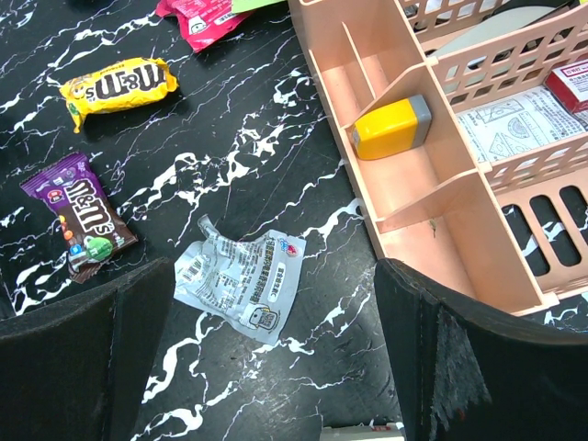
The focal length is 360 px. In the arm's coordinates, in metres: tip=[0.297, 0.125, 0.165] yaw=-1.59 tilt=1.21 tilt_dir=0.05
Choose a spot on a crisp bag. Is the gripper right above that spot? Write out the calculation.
Crisp bag: pixel (243, 282)
Going straight down, the gripper lands at: (309, 303)
Gap right in the image ≈ -0.047 m
Gap up in the image ≈ 0.013 m
Image right, in the arm's axes = (cos(yaw), sin(yaw)) = (cos(-1.59), sin(-1.59)) = (-0.019, -1.000)
Image up, in the arm's axes = (-sin(yaw), cos(yaw)) = (1.000, -0.019)
Move = gap right × image right + gap up × image up = -0.047 × (-0.019, -1.000) + 0.013 × (1.000, -0.019) = (0.014, 0.047) m
Goal = tip + move = (0.297, 0.125) + (0.014, 0.047) = (0.311, 0.172) m
Distance to move = √(0.014² + 0.047²) = 0.049 m
Lined up (within 0.02 m)? 0.049 ≥ 0.02, so no
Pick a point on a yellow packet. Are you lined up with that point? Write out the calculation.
Yellow packet: pixel (131, 83)
Going straight down, the gripper lands at: (309, 303)
Gap right in the image ≈ -0.168 m
Gap up in the image ≈ 0.210 m
Image right, in the arm's axes = (cos(yaw), sin(yaw)) = (cos(-1.59), sin(-1.59)) = (-0.019, -1.000)
Image up, in the arm's axes = (-sin(yaw), cos(yaw)) = (1.000, -0.019)
Move = gap right × image right + gap up × image up = -0.168 × (-0.019, -1.000) + 0.210 × (1.000, -0.019) = (0.213, 0.164) m
Goal = tip + move = (0.297, 0.125) + (0.213, 0.164) = (0.510, 0.289) m
Distance to move = √(0.213² + 0.164²) = 0.269 m
Lined up (within 0.02 m)? 0.269 ≥ 0.02, so no
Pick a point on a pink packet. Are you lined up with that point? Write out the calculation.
Pink packet: pixel (207, 20)
Going straight down, the gripper lands at: (309, 303)
Gap right in the image ≈ -0.098 m
Gap up in the image ≈ 0.284 m
Image right, in the arm's axes = (cos(yaw), sin(yaw)) = (cos(-1.59), sin(-1.59)) = (-0.019, -1.000)
Image up, in the arm's axes = (-sin(yaw), cos(yaw)) = (1.000, -0.019)
Move = gap right × image right + gap up × image up = -0.098 × (-0.019, -1.000) + 0.284 × (1.000, -0.019) = (0.286, 0.093) m
Goal = tip + move = (0.297, 0.125) + (0.286, 0.093) = (0.583, 0.218) m
Distance to move = √(0.286² + 0.093²) = 0.301 m
Lined up (within 0.02 m)? 0.301 ≥ 0.02, so no
